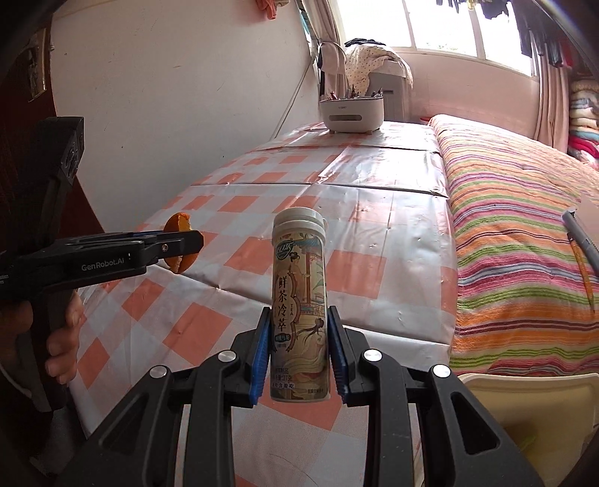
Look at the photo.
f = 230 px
Looking at this photo, what's the depth of the point at (444,95) in meters?
Answer: Roughly 1.608 metres.
Depth of the point at (119,150) from the viewer in meters?
Answer: Roughly 0.465 metres.
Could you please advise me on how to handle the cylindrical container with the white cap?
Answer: Please grip it gently around the middle of its body and keep it upright, so that it isn't squeezed or dropped.
Is the point at (209,350) nearer the camera than the tea bottle at (299,306), or is it the reverse?
Answer: The tea bottle at (299,306).
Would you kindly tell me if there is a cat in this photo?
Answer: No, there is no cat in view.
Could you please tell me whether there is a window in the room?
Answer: Yes, there is a bright window at the back of the room.
Say whether the point at (462,359) is located less than 0.25 metres from the camera that shot this.
Answer: Yep.
